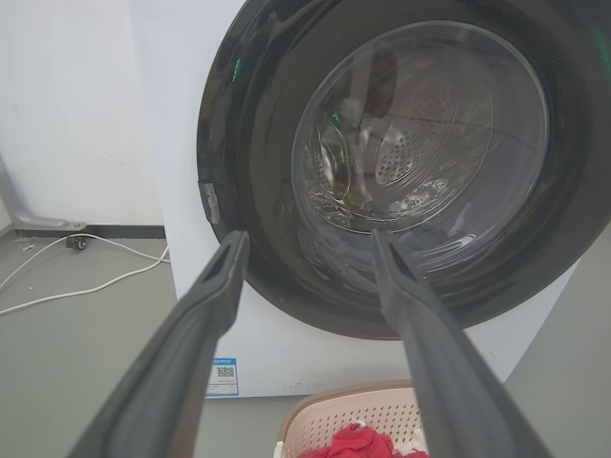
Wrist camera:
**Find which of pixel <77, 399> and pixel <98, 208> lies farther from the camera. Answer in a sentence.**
Checking pixel <77, 399> against pixel <98, 208>, the farther from the camera turns out to be pixel <98, 208>.

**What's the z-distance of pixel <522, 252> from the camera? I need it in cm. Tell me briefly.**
Pixel <522, 252> has a depth from the camera of 41.1 cm.

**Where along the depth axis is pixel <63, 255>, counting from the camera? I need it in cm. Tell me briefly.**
The image puts pixel <63, 255> at a depth of 104.5 cm.

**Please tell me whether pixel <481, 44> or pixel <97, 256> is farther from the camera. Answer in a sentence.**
Of pixel <481, 44> and pixel <97, 256>, the one sitting further away is pixel <97, 256>.

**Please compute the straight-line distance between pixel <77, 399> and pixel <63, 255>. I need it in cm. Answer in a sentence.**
The direct distance between pixel <77, 399> and pixel <63, 255> works out to 59.7 cm.

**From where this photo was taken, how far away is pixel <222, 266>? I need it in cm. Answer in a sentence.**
Relative to the camera, pixel <222, 266> sits at a depth of 9.1 cm.

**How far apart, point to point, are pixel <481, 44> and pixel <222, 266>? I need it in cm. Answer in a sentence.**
Measured point to point, pixel <481, 44> and pixel <222, 266> are 35.5 cm apart.

